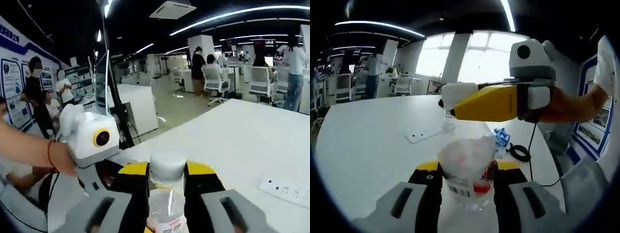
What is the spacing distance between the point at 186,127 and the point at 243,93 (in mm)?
3563

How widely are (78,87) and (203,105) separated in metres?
4.178

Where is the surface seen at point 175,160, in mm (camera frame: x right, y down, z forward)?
(17, 38, 103)

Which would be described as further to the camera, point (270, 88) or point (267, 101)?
point (267, 101)

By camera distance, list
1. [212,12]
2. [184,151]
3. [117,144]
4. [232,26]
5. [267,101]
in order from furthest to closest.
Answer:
[232,26]
[212,12]
[267,101]
[184,151]
[117,144]

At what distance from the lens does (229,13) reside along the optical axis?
2321mm

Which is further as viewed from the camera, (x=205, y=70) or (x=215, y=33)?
(x=215, y=33)

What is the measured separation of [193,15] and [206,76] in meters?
2.269

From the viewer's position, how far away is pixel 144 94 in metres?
1.933

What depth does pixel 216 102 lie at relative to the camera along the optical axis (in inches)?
108.57

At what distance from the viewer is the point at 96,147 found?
141mm

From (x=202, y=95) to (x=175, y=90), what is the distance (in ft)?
4.742

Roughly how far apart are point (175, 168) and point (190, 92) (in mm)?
4199

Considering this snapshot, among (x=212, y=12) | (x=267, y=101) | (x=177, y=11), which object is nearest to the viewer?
(x=267, y=101)

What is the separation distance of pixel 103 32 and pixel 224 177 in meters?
0.729

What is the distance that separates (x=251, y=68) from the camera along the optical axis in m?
1.648

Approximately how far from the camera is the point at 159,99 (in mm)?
3954

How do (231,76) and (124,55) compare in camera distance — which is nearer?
(231,76)

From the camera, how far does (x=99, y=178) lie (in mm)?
140

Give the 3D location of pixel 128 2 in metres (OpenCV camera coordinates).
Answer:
(-0.687, -2.633, 1.944)

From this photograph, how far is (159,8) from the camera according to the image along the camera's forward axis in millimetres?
2117

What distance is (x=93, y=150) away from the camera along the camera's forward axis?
13.8 cm

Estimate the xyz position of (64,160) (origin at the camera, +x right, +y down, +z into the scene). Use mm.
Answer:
(-135, 67, 141)
